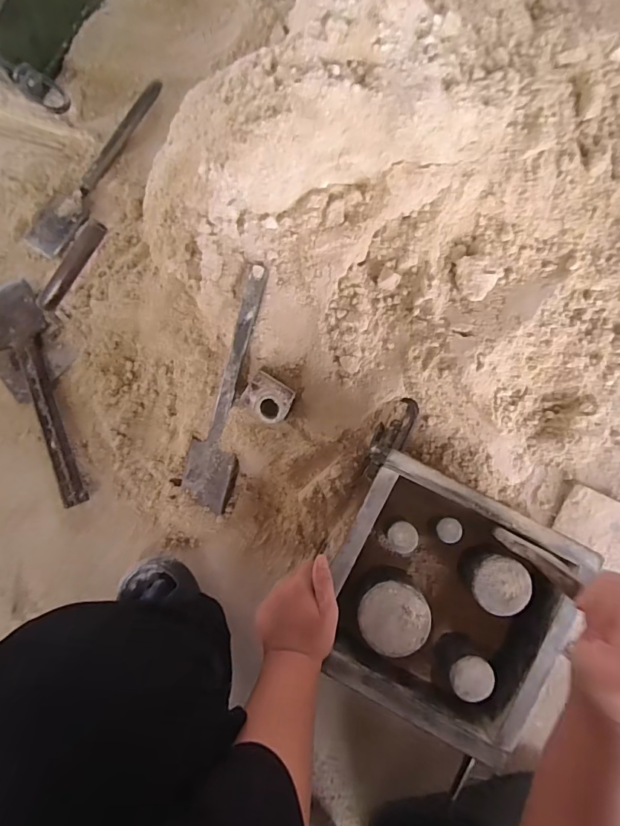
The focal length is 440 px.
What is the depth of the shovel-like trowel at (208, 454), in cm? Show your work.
Endpoints: (261, 264), (203, 506)
Actual size ~ 31.6 cm
Size in the image = sqrt((261 - 203)**2 + (506 - 264)**2) = 249 px
Depth = focal length * actual size / size in the image = 440 * 31.6 / 249 = 55.8 cm
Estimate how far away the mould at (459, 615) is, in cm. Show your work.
Endpoints: (336, 555), (553, 664)
Actual size ~ 27.1 cm
Size in the image = sqrt((553 - 336)**2 + (664 - 555)**2) = 243 px
Depth = focal length * actual size / size in the image = 440 * 27.1 / 243 = 49.1 cm
